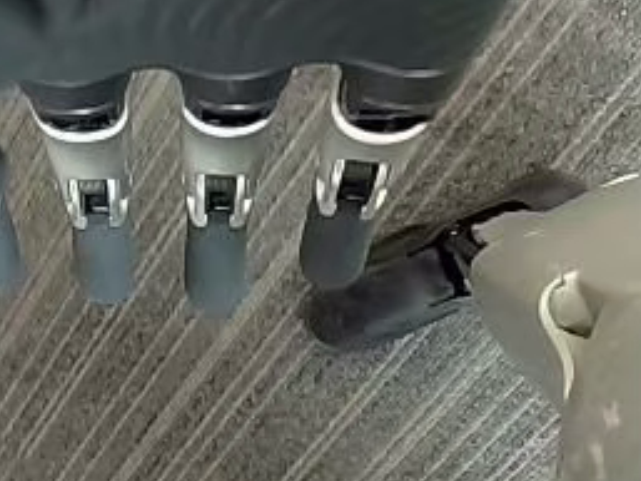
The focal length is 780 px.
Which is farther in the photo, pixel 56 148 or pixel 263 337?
pixel 263 337

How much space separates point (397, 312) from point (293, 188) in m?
0.118

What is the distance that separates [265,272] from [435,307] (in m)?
0.125

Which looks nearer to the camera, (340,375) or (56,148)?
(56,148)

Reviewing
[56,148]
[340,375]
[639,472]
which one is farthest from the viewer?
[340,375]

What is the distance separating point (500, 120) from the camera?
57.4 cm

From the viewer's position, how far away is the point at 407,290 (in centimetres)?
55.2

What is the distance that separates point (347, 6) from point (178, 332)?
53.5 centimetres

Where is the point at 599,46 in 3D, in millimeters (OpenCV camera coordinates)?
(163, -112, 564)

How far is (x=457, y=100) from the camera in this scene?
57.6 cm

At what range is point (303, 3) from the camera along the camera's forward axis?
93 millimetres

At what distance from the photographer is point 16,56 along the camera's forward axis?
7.1cm

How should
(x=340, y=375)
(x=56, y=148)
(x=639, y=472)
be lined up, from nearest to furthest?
(x=56, y=148), (x=639, y=472), (x=340, y=375)

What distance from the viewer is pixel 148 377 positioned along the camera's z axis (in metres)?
0.617

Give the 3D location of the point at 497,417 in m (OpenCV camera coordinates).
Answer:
(0.126, 0.129, 0.594)

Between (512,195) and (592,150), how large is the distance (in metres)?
0.051

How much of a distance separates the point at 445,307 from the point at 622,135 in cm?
14.6

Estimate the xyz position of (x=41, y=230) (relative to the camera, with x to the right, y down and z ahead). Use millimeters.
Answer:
(-221, -12, 613)

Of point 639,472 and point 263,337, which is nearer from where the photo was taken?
point 639,472

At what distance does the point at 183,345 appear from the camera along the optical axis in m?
0.612

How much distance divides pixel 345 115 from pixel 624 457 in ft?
0.370

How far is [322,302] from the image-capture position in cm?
58.2

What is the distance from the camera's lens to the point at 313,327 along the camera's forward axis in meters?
0.594
